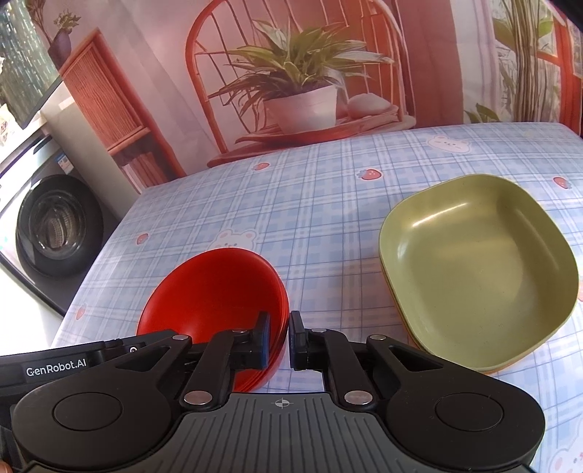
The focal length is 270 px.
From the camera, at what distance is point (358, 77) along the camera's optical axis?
422mm

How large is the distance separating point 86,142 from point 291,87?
45.45 inches

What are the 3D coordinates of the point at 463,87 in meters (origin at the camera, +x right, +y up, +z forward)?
(0.373, 0.339, 0.378)

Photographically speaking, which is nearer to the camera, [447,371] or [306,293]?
[447,371]

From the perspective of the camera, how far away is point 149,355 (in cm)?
7.5

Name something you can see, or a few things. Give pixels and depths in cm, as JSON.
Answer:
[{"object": "olive-green rounded-square plate", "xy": [477, 262], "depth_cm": 18.1}, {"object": "blue checked tablecloth", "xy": [328, 204], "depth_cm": 31.3}, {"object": "washing machine", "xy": [55, 226], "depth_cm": 109.7}]

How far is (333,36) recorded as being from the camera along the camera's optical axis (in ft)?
1.190

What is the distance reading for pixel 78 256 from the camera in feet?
3.518

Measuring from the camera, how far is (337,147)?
15.82 inches

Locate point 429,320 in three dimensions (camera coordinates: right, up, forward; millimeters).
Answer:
(110, -49, 174)

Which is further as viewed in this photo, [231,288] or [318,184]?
[318,184]

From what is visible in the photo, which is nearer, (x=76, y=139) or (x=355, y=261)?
(x=355, y=261)

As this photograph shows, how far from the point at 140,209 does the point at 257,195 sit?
29.1 cm

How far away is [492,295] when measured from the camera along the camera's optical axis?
16.1cm

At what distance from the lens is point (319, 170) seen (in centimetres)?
36.7

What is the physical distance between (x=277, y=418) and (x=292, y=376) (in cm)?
15.8

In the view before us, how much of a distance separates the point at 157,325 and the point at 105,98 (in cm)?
61.9

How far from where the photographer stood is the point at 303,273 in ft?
0.850
